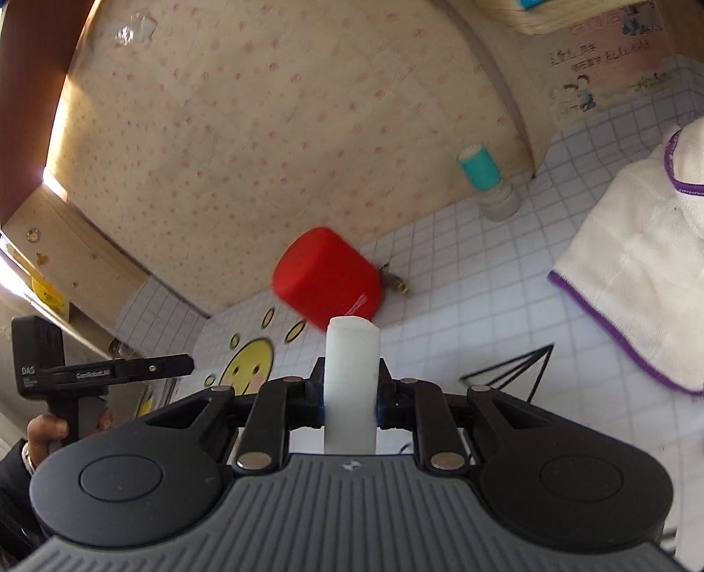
**Question:** What's the distance to the spot at column 190, row 341 from the camera position? Tell me briefly.
**Answer:** Maybe 56.4 cm.

**Question:** Would you say the spot at column 500, row 375 lies more than 43 cm from where the camera is?
**Answer:** No

**Question:** Using depth, how far is the spot at column 287, row 322 from the spot at column 130, row 355? Tell me briefly.
**Answer:** Just about 34.0 cm.

**Question:** Checking: how far is the spot at column 287, row 322 from my camera right now? Tell me briefly.
**Answer:** 39.1 cm from the camera.

**Question:** What distance is the spot at column 389, row 345 from the camera at? Tell me briefly.
**Answer:** 25.8 cm or so.

**Question:** Which lies at a shorter distance from the camera: the spot at column 292, row 115 or the spot at column 199, row 465? Tell me briefly.
**Answer:** Going with the spot at column 199, row 465.

**Question:** The spot at column 130, row 355 — depth? Tell me briefly.
**Answer:** Around 48.0 cm.

**Question:** Distance, the spot at column 190, row 341 to the spot at column 292, row 115? Tell me briefly.
**Answer:** The distance is about 46.7 cm.

